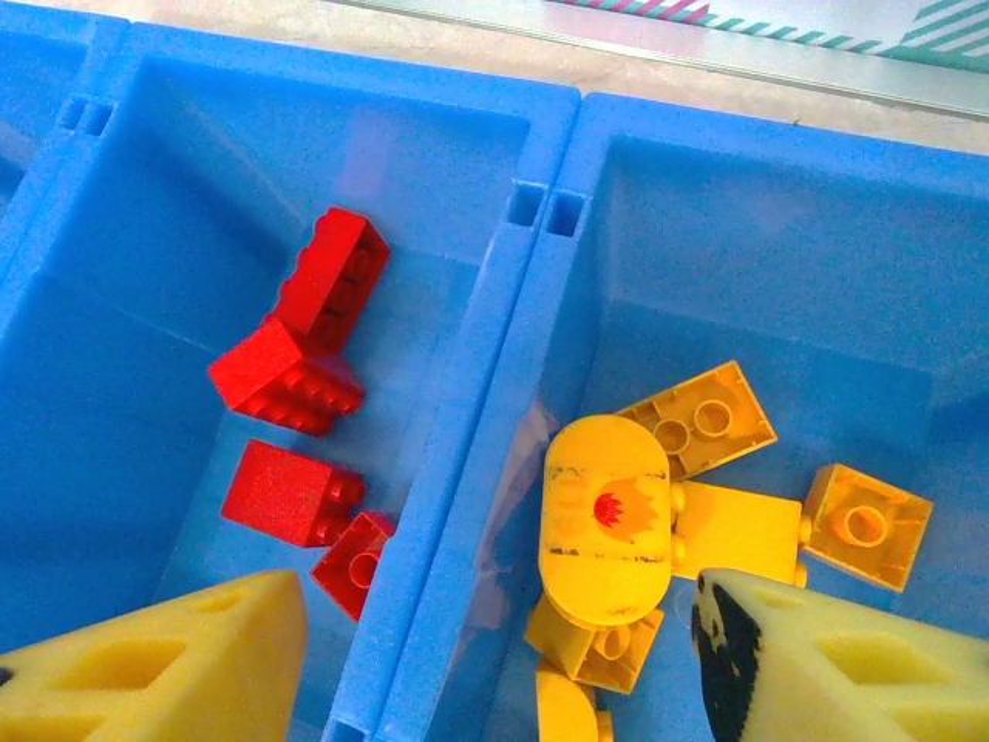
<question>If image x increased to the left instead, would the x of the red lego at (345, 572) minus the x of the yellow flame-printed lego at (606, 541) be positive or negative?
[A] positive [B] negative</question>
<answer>[A]</answer>
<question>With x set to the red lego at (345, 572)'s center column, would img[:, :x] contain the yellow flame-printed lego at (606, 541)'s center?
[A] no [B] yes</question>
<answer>[A]</answer>
